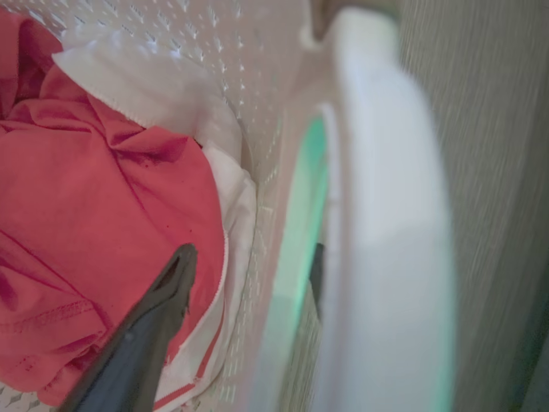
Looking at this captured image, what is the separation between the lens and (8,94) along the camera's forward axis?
13.8 centimetres

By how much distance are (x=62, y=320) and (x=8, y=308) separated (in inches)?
0.84

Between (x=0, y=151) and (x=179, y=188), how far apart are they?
9.1cm

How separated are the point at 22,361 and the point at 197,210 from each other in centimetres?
10.8

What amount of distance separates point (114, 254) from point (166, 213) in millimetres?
31

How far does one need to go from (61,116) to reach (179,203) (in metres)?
0.083

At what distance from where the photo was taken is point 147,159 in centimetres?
13.7

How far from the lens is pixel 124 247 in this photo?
0.424 ft

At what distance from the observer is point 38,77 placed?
0.473 feet

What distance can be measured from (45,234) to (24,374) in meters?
0.067

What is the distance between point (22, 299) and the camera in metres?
0.111

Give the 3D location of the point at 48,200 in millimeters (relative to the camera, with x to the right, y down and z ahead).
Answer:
(-107, -3, 124)

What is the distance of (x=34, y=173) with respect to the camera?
0.124 m

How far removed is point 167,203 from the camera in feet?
0.441

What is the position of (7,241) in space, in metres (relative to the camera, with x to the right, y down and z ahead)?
(-0.126, 0.017, 0.120)

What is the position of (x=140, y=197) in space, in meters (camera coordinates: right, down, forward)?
(-0.068, -0.004, 0.136)

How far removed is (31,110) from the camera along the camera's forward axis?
13.8 centimetres

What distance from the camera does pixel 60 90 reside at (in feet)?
0.453
